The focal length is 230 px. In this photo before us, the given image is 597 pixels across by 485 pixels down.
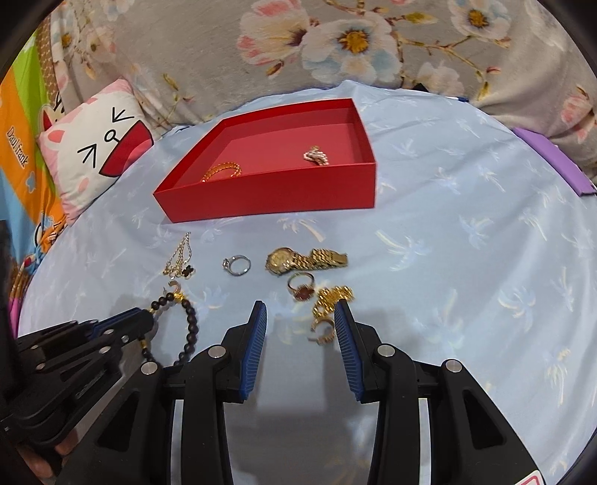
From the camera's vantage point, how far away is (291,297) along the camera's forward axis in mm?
167

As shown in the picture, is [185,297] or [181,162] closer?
[185,297]

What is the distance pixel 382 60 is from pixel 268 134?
327mm

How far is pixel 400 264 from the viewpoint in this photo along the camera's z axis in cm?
16.8

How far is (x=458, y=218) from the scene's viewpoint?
0.19m

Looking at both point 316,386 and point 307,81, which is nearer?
point 316,386

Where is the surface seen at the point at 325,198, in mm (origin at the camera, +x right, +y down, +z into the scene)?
(23, -49, 210)

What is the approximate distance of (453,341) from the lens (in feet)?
0.39

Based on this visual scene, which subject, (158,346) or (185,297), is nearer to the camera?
(158,346)

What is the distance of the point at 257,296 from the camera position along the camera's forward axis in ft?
0.56

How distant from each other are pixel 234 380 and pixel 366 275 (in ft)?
0.42

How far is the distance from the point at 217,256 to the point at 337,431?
0.17 meters

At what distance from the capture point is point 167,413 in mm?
51

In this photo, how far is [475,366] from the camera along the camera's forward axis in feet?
0.34

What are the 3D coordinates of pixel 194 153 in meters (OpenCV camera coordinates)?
(-0.157, -0.146, 0.298)

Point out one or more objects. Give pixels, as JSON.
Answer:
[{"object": "red-stone ring", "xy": [300, 285]}, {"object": "gold hoop", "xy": [323, 330]}]

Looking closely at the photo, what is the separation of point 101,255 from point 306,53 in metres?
0.56

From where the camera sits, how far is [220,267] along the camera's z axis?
19.8cm
